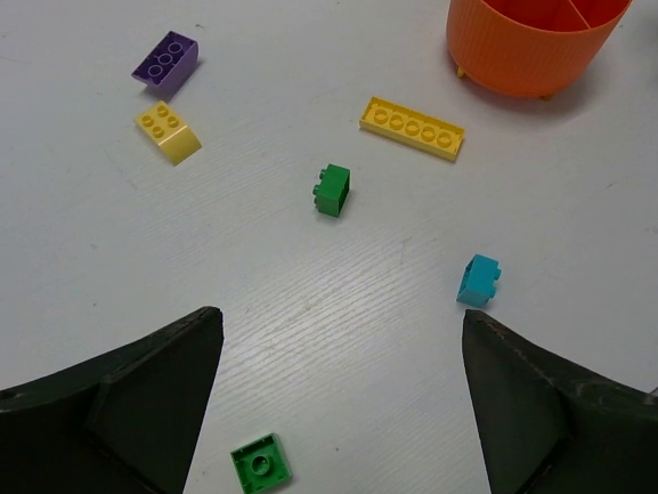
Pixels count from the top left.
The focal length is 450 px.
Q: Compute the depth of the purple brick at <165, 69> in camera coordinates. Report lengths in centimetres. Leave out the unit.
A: 42.6
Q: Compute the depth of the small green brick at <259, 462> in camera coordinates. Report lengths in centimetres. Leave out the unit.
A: 31.4
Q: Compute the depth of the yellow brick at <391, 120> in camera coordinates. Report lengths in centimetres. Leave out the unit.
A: 42.6
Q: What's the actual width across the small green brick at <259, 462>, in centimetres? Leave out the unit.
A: 3.3
